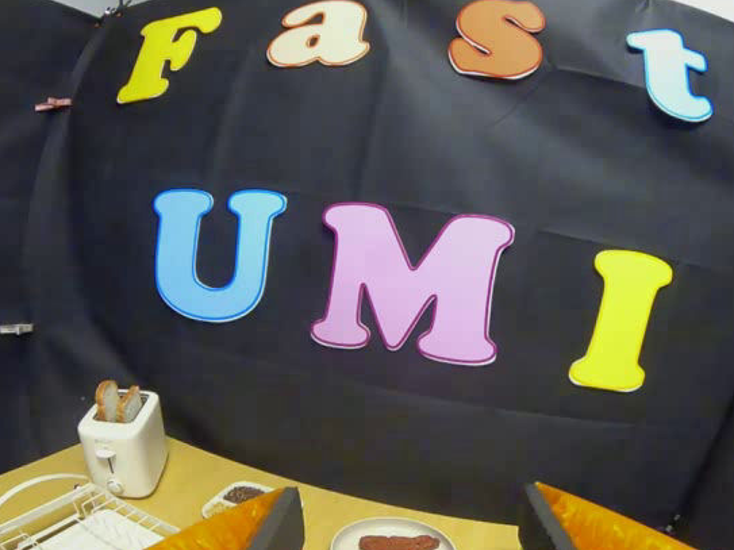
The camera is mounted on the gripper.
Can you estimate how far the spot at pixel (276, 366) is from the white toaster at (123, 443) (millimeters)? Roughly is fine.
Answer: approx. 360 mm
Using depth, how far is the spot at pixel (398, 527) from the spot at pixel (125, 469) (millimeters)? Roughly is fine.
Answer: approx. 485 mm
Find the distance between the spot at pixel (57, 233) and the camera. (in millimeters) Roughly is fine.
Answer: approx. 967 mm
